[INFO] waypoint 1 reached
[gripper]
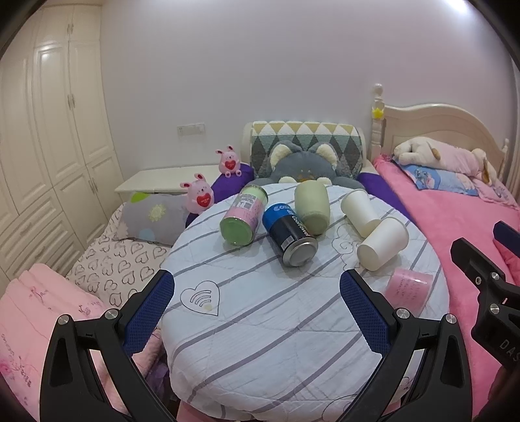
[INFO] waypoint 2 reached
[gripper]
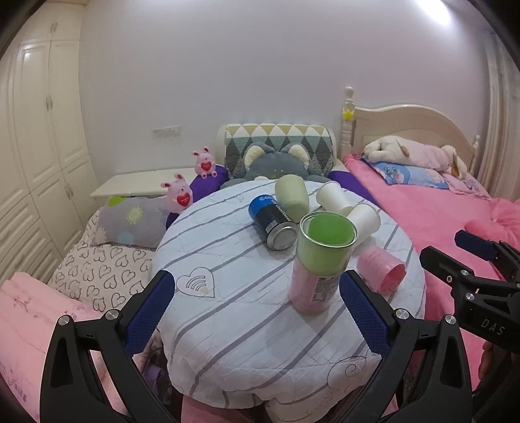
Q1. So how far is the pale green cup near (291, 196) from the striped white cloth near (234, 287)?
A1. That's roughly 22.5cm.

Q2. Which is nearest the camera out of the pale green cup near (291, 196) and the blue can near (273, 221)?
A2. The blue can is the nearer one.

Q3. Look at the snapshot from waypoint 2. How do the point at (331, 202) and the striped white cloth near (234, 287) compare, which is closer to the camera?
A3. Going with the striped white cloth near (234, 287).

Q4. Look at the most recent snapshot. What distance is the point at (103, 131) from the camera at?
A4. The camera is 127.3cm from the point at (103, 131).

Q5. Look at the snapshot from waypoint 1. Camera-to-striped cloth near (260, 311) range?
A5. Close to 25.6cm.

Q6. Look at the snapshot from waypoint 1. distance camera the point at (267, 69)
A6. Estimated at 100.9cm.

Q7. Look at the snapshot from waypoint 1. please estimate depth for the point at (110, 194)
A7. It's about 158.5cm away.

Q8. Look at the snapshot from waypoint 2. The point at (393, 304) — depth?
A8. Depth: 23.7cm.

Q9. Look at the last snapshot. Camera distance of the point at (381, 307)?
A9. The camera is 7.1cm from the point at (381, 307).

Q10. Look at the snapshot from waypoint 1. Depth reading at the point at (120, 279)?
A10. Around 81.0cm.

